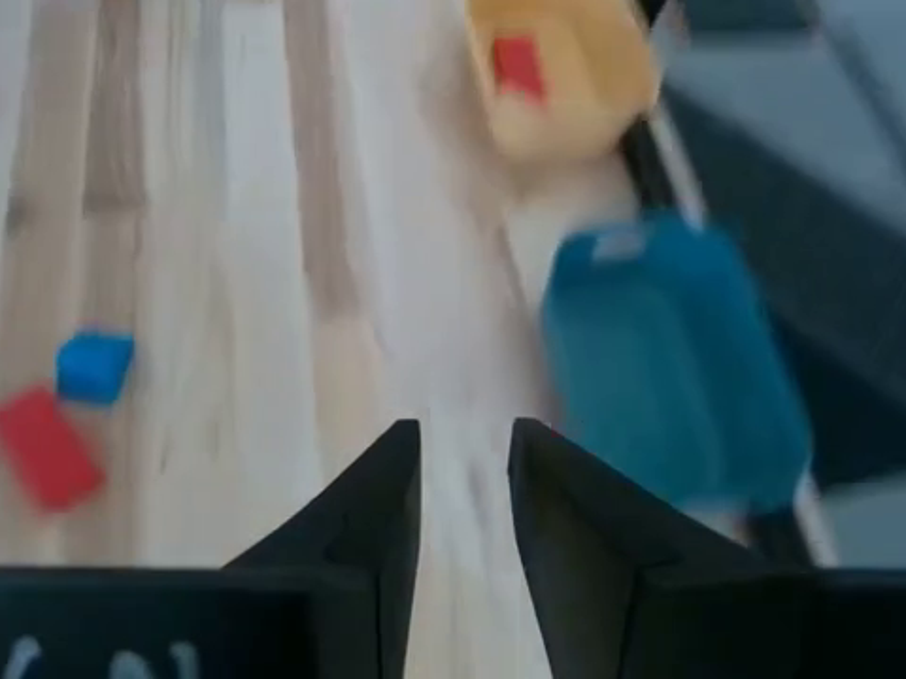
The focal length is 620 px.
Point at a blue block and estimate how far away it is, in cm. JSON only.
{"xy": [95, 355], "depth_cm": 32.4}
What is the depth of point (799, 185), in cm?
80.0
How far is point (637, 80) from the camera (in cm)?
40.2
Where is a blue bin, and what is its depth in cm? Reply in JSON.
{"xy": [684, 406], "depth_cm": 35.8}
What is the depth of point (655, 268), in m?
0.368
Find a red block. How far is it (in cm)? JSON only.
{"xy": [57, 472], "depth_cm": 29.9}
